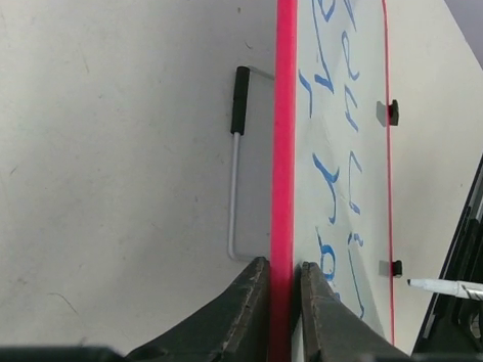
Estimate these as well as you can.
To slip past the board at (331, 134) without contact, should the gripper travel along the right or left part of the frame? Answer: Left
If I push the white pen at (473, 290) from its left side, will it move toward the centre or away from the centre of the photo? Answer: Away from the centre
